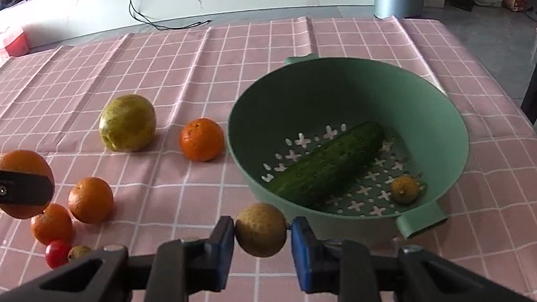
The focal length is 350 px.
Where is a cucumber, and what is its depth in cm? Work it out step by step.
Location: (335, 163)
Edge pixels: (317, 147), (343, 187)
Size in pixels = √((343 - 317)² + (187 - 147)²) = 48 px
Physical size ≈ 4.3 cm
Distance from the camera = focal length · physical size / size in pixels = 350 · 4.3 / 48 = 31.4 cm
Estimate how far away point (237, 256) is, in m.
0.283
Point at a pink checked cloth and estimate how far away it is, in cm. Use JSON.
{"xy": [519, 226], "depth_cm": 26.2}
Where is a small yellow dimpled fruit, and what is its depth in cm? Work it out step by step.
Location: (259, 224)
Edge pixels: (261, 203), (261, 257)
Size in pixels = 257 - 203 = 54 px
Physical size ≈ 2.3 cm
Distance from the camera = focal length · physical size / size in pixels = 350 · 2.3 / 54 = 14.9 cm
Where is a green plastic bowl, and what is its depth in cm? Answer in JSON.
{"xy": [301, 102], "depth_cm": 35.9}
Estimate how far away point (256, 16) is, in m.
1.671
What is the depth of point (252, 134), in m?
0.322
